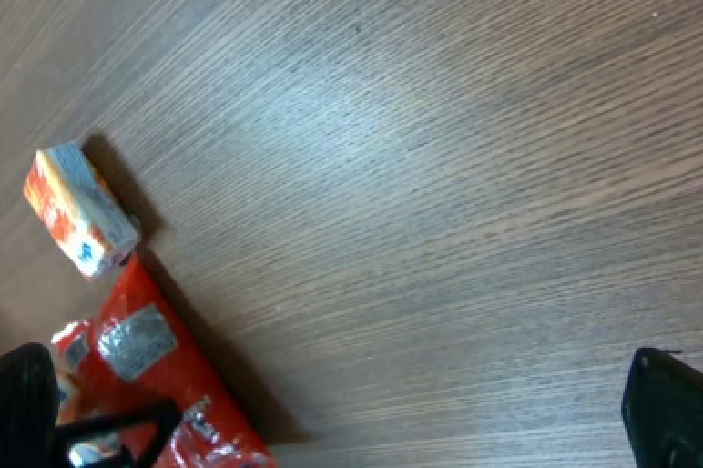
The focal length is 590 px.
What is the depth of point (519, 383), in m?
0.255
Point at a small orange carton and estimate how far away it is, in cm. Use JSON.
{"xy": [68, 195], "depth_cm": 33.5}
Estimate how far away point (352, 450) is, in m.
0.320
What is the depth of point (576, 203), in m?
0.221
